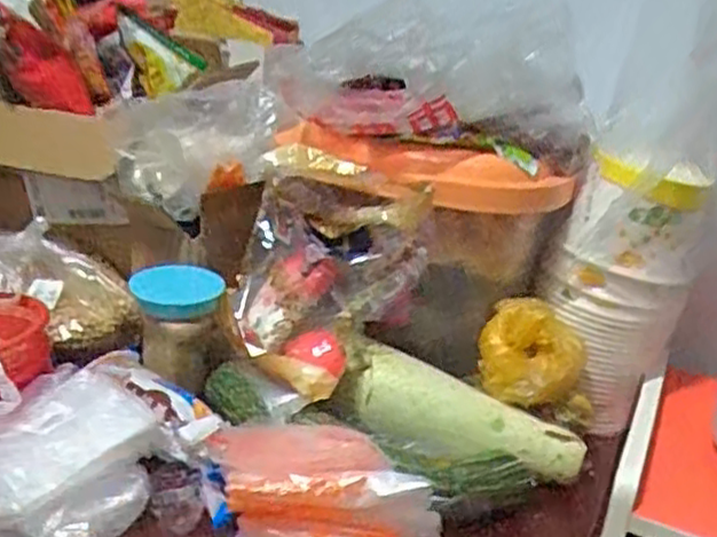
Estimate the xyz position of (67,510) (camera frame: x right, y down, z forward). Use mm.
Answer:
(-203, 168, 551)

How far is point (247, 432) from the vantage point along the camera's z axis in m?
0.56

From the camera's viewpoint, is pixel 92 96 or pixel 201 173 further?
pixel 92 96

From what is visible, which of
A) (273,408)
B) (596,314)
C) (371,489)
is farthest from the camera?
(596,314)

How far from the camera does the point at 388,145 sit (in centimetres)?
68.9

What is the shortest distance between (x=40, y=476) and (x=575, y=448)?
421mm

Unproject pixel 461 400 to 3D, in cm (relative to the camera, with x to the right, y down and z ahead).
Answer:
(8.8, 11.3, 68.0)

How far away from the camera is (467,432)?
2.203 feet

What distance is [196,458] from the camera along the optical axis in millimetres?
636

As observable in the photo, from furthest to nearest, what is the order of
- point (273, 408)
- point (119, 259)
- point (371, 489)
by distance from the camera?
point (119, 259) > point (273, 408) > point (371, 489)

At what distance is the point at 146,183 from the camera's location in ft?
2.47

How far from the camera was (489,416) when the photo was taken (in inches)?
26.50

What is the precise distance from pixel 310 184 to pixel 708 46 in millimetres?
349

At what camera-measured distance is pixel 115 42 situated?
0.84 metres

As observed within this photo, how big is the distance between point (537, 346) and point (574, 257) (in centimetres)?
9.1

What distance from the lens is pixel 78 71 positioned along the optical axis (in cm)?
85.3

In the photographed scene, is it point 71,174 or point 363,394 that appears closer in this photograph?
point 363,394

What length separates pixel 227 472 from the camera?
551mm

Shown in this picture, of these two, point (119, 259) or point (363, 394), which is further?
point (119, 259)

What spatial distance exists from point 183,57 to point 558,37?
0.37m

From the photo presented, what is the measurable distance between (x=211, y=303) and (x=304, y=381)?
123mm

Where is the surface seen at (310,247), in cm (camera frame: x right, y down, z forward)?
(-4.1, -1.8, 68.1)

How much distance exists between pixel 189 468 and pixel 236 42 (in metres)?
0.51
